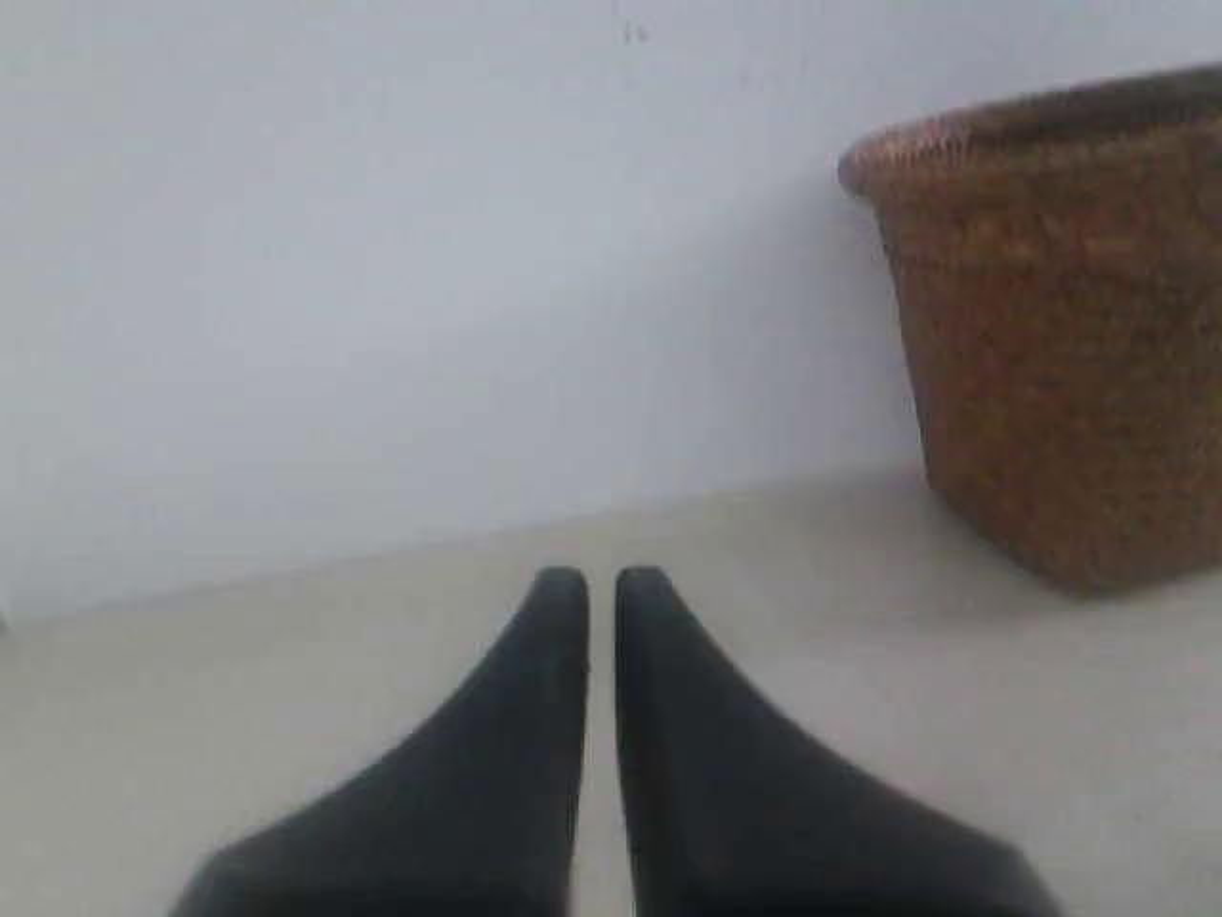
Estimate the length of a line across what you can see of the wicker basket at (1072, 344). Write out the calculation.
Real size ≈ 30.8 cm
Edges: (1026, 96), (1104, 590)
Size in pixels = √((1104 - 1026)² + (590 - 96)²) = 500 px
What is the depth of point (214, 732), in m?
0.525
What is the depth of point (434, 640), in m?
0.571
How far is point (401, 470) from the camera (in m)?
0.684
